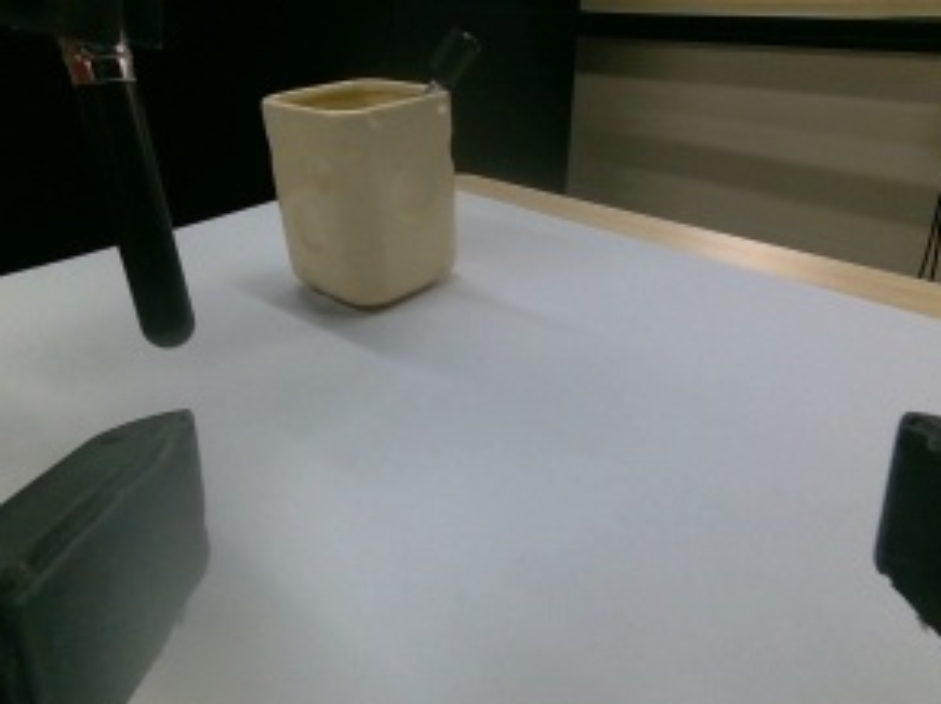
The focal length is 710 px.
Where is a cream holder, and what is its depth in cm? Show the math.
Position in the image: (365, 193)
Edges: (281, 197), (452, 188)
Size in the image = sqrt((452 - 281)**2 + (197 - 188)**2) = 171 px
Physical size ~ 9.4 cm
Depth = focal length * physical size / size in the image = 710 * 9.4 / 171 = 39.0 cm
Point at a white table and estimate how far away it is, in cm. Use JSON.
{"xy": [569, 426], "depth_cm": 29.5}
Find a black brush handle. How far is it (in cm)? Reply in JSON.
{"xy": [137, 212], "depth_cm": 20.5}
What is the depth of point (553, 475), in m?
0.268
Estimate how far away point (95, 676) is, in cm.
6.7
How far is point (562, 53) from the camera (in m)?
1.272
